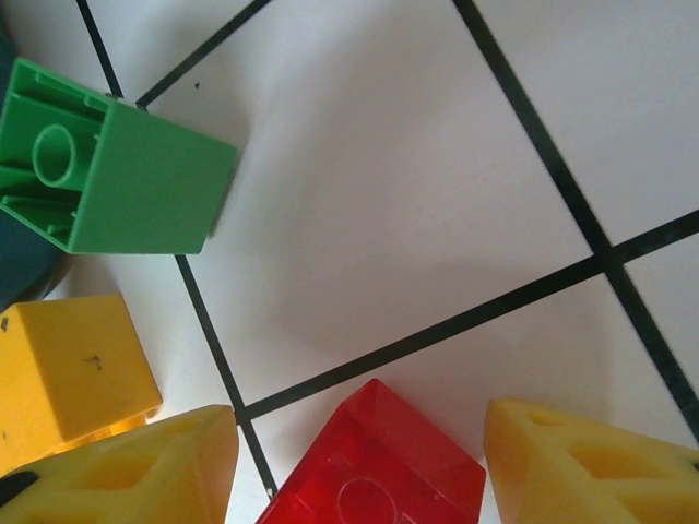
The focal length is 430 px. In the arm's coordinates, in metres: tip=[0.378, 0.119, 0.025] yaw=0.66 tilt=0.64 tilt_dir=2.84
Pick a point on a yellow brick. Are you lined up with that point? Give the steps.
Yellow brick: at (76, 384)
Going straight down, the gripper lands at: (358, 425)
Error right in the image ≈ -0.077 m
Error up in the image ≈ 0.005 m
Image right, in the arm's axes = (cos(yaw), sin(yaw)) = (cos(0.66), sin(0.66)) = (0.790, 0.613)
Image up, in the arm's axes = (-sin(yaw), cos(yaw)) = (-0.613, 0.790)
Move = error right * image right + error up * image up = -0.077 * (0.790, 0.613) + 0.005 * (-0.613, 0.790) = (-0.064, -0.043) m
Target = tip + move = (0.378, 0.119) + (-0.064, -0.043) = (0.314, 0.076) m
Length of the move = sqrt((-0.064)^2 + (-0.043)^2) = 0.077 m
Lined up (within 0.02 m)? 0.077 >= 0.02, so no
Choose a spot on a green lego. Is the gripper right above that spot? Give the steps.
Green lego: at (105, 177)
Going straight down, the gripper lands at: (358, 425)
Error right in the image ≈ -0.041 m
Error up in the image ≈ 0.053 m
Image right, in the arm's axes = (cos(yaw), sin(yaw)) = (cos(0.66), sin(0.66)) = (0.790, 0.613)
Image up, in the arm's axes = (-sin(yaw), cos(yaw)) = (-0.613, 0.790)
Move = error right * image right + error up * image up = -0.041 * (0.790, 0.613) + 0.053 * (-0.613, 0.790) = (-0.065, 0.017) m
Target = tip + move = (0.378, 0.119) + (-0.065, 0.017) = (0.313, 0.136) m
Length of the move = sqrt((-0.065)^2 + 0.017^2) = 0.067 m
Lined up (within 0.02 m)? 0.067 >= 0.02, so no
